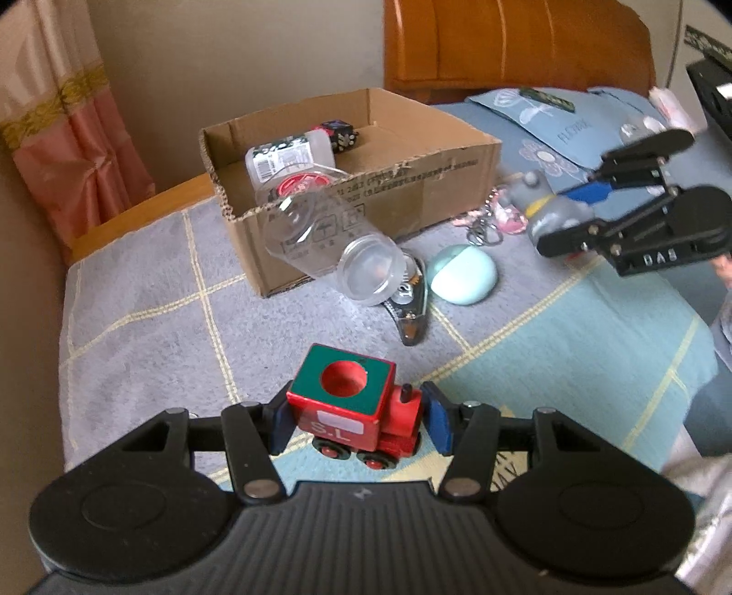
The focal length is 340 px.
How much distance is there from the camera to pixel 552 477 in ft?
0.186

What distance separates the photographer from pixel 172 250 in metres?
0.298

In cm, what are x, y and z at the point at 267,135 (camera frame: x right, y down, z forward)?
(-12.3, -22.5, 39.2)

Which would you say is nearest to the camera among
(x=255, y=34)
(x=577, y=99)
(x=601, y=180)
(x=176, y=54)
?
(x=601, y=180)

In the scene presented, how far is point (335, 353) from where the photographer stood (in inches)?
5.12

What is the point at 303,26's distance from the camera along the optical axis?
0.664 metres

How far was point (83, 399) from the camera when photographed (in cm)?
19.4

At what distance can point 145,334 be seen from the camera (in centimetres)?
23.3

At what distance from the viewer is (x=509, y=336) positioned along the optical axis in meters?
0.232

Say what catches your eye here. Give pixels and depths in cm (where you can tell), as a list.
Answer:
- mint case (465,275): 24.6 cm
- wooden headboard (503,46): 72.7 cm
- cardboard box (348,183): 22.4 cm
- clear plastic jar (330,247)
- red toy train (355,410): 11.4 cm
- correction tape (410,302): 24.5 cm

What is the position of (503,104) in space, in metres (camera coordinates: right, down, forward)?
(0.370, -0.534, 0.726)

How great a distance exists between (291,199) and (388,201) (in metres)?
0.082

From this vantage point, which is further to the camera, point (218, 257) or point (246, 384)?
point (218, 257)

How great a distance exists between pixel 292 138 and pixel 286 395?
277 mm

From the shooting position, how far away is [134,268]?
28.2 centimetres

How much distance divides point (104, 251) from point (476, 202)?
1.350ft

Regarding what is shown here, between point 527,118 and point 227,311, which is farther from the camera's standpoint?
point 527,118

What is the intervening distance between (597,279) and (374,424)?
0.900ft
